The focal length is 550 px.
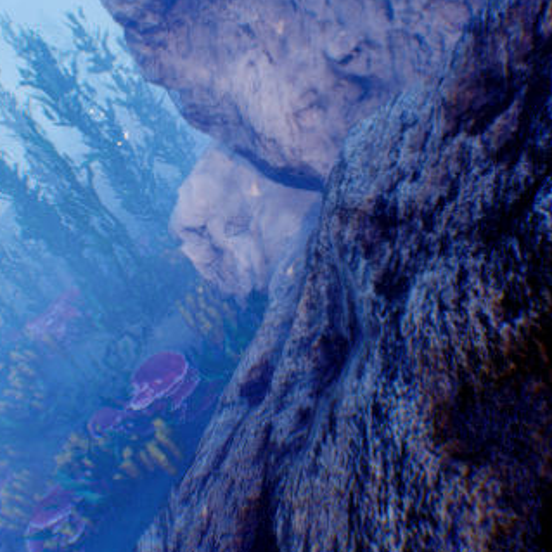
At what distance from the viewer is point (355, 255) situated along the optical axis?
2987 mm

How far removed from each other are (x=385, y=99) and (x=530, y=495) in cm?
594

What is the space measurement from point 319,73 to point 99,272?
8.01 meters

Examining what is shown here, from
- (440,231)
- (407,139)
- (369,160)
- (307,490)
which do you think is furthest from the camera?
(369,160)

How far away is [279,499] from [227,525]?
885 mm

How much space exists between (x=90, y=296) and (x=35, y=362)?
2.09 metres

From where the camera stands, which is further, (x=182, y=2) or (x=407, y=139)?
(x=182, y=2)

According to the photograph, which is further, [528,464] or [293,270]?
[293,270]

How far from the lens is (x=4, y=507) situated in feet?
30.6

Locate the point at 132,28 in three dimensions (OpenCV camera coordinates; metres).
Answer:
(-2.13, -3.68, 7.63)

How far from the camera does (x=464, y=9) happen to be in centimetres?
563

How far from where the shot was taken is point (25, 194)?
11.4 m

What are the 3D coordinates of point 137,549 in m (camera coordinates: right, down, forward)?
(-1.41, 2.68, 5.84)

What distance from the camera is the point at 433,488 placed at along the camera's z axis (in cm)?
186

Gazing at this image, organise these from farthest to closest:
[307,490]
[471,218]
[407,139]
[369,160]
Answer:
[369,160]
[407,139]
[307,490]
[471,218]

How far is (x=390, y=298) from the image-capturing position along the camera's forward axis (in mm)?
2476

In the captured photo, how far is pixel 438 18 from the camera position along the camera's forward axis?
19.1 feet

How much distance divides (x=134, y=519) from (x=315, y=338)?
5.34 m

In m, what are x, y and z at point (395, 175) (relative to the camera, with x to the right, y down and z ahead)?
(0.64, -0.57, 3.06)

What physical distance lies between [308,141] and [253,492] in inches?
202

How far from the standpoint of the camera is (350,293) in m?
2.99

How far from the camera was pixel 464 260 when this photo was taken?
2.08 metres
